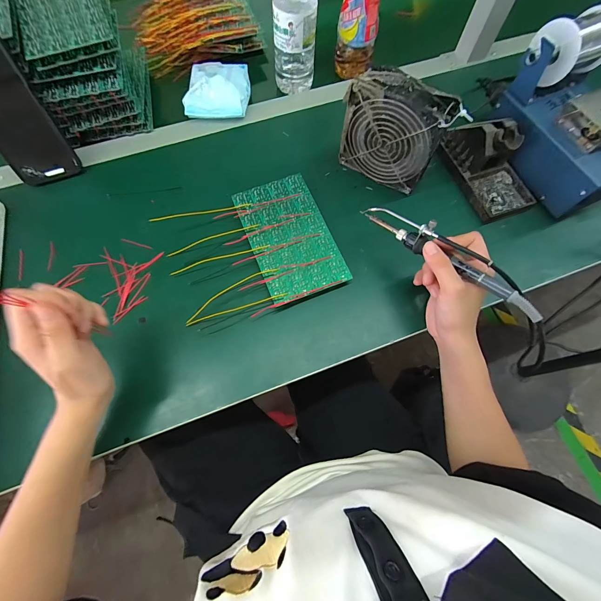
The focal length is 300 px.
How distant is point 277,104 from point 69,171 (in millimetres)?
334

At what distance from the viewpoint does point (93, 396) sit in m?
0.262

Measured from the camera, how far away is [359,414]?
53.8cm

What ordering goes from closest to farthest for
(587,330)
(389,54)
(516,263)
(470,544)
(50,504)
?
(470,544) → (50,504) → (516,263) → (389,54) → (587,330)

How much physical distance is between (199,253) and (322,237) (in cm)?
16.1

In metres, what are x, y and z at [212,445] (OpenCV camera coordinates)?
(-0.121, 0.199, 0.408)

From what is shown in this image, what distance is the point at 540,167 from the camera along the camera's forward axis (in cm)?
40.1

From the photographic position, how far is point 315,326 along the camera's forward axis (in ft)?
1.179

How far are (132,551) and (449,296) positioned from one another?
3.782ft

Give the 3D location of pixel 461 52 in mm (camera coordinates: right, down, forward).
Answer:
(281, -433, 520)

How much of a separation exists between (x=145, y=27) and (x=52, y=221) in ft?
1.282

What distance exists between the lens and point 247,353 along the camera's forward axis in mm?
351

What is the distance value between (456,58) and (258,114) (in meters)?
0.369

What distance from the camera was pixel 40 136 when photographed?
0.396 meters

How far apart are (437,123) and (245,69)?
1.133 ft

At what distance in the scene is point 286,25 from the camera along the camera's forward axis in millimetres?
419

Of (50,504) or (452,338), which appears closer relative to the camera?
(50,504)

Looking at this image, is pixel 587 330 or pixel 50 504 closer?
pixel 50 504

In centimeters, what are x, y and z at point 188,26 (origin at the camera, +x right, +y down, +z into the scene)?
(-19.2, -46.9, 51.0)

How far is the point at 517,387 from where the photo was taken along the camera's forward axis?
3.219 ft

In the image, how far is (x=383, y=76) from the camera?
341mm

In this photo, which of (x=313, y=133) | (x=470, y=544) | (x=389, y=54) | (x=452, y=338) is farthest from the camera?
(x=389, y=54)

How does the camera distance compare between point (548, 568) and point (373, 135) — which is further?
point (373, 135)
